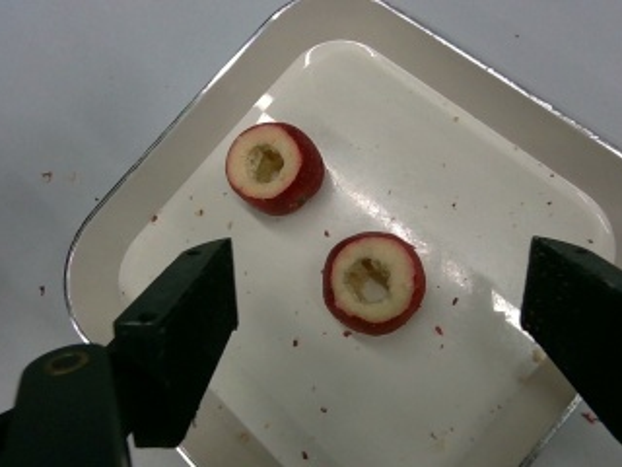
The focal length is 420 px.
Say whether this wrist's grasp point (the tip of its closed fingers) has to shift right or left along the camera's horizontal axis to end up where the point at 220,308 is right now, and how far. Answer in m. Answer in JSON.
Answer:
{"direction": "left", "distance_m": 0.036}

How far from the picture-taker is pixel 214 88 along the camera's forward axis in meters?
0.153

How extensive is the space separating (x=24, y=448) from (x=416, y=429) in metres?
0.108

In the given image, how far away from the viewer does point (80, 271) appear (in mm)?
151

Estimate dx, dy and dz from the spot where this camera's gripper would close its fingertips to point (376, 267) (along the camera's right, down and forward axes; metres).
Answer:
(0.002, 0.004, 0.012)

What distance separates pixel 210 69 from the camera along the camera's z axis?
0.175 meters

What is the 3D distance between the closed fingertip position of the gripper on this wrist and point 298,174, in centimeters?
3.8

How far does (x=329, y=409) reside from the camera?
13.5cm

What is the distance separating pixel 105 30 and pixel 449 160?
16.0 centimetres

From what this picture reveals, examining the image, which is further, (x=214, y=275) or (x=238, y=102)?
(x=238, y=102)

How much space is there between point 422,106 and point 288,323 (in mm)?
90

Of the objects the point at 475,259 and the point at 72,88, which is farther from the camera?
the point at 72,88

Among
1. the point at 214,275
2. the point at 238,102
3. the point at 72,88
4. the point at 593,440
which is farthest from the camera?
the point at 72,88

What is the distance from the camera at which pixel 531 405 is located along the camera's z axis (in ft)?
0.380

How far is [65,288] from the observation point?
14.7 cm

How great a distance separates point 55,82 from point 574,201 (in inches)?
8.40

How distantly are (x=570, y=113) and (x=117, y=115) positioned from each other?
0.175 meters

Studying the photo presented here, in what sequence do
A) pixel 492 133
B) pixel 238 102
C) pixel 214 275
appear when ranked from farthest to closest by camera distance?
pixel 238 102
pixel 492 133
pixel 214 275

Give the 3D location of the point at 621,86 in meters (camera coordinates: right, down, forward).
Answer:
(0.106, -0.050, 0.136)

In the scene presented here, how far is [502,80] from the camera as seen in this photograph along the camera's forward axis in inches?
4.97

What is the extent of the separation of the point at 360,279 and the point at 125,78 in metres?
0.136

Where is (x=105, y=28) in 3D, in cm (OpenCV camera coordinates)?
(-9.0, -9.1, 19.2)

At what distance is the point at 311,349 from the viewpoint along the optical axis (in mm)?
140

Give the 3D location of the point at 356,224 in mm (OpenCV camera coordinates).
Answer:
(16, -3, 145)

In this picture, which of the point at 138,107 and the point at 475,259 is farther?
the point at 138,107

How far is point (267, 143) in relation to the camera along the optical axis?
0.137m

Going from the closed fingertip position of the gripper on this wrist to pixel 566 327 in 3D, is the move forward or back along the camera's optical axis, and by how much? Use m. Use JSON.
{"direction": "back", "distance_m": 0.033}
